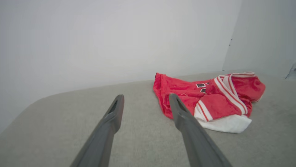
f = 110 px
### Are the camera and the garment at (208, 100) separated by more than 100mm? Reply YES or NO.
YES

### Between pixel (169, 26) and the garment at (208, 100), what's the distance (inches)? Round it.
16in

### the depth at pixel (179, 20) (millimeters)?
554mm

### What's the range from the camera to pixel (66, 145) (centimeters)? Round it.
23cm

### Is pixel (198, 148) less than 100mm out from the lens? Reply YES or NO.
YES

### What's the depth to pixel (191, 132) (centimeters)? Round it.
7cm

